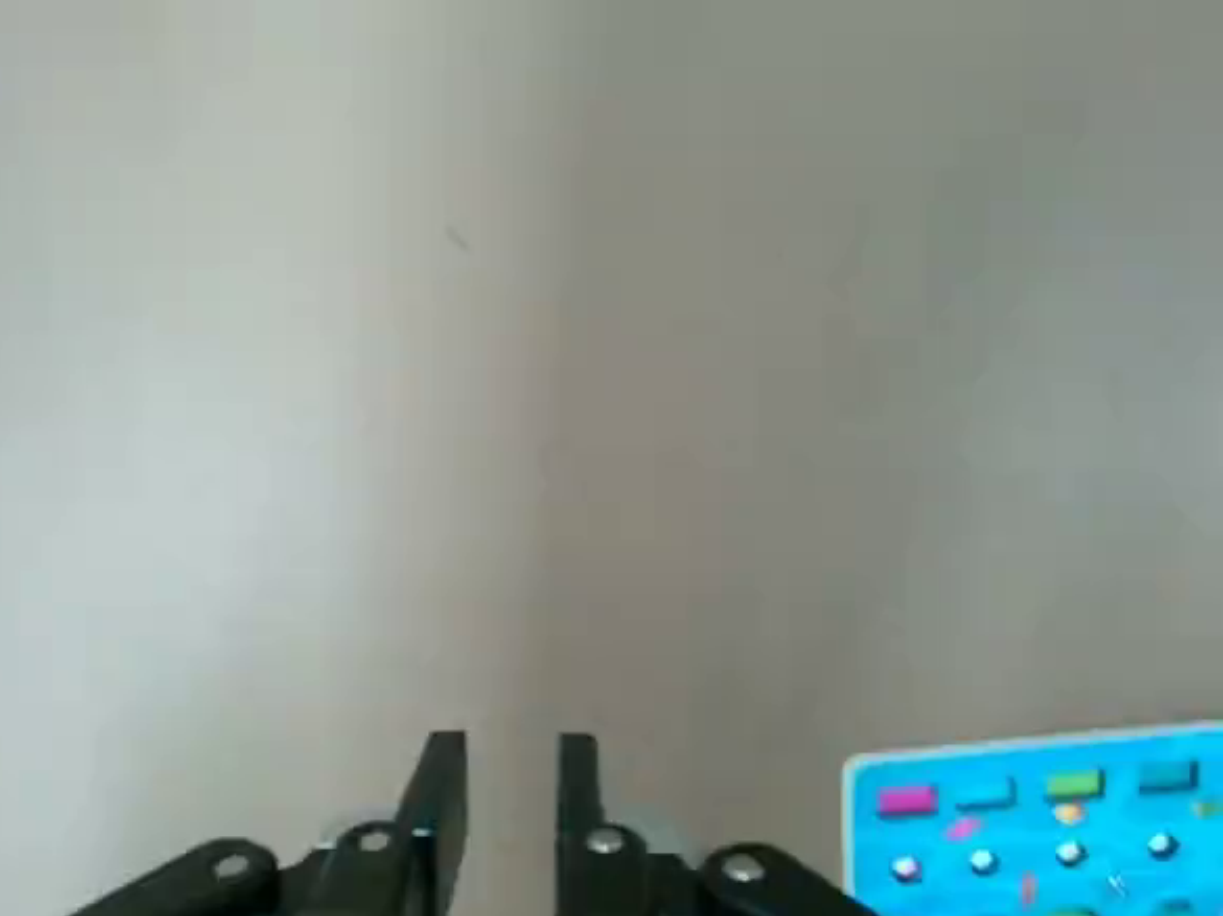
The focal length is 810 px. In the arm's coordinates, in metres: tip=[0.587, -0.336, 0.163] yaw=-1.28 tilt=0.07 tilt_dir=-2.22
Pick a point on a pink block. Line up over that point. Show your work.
Pink block: at (918, 799)
Going straight down, the gripper lands at: (525, 568)
Gap right in the picture ≈ 0.159 m
Gap up in the picture ≈ -0.098 m
Picture right, in the arm's axes = (cos(yaw), sin(yaw)) = (cos(-1.28), sin(-1.28)) = (0.287, -0.958)
Picture up, in the arm's axes = (-sin(yaw), cos(yaw)) = (0.958, 0.287)
Move = gap right × picture right + gap up × picture up = 0.159 × (0.287, -0.958) + (-0.098) × (0.958, 0.287) = (-0.048, -0.180) m
New position = tip + move = (0.587, -0.336) + (-0.048, -0.180) = (0.539, -0.516) m
Distance to move = √((-0.048)² + (-0.180)²) = 0.186 m
Lined up already (within 0.02 m)? 0.186 ≥ 0.02, so no
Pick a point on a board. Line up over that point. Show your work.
Board: at (1052, 862)
Going straight down, the gripper lands at: (525, 568)
Gap right in the picture ≈ 0.219 m
Gap up in the picture ≈ -0.127 m
Picture right, in the arm's axes = (cos(yaw), sin(yaw)) = (cos(-1.28), sin(-1.28)) = (0.287, -0.958)
Picture up, in the arm's axes = (-sin(yaw), cos(yaw)) = (0.958, 0.287)
Move = gap right × picture right + gap up × picture up = 0.219 × (0.287, -0.958) + (-0.127) × (0.958, 0.287) = (-0.059, -0.246) m
New position = tip + move = (0.587, -0.336) + (-0.059, -0.246) = (0.528, -0.582) m
Distance to move = √((-0.059)² + (-0.246)²) = 0.253 m
Lined up already (within 0.02 m)? 0.253 ≥ 0.02, so no
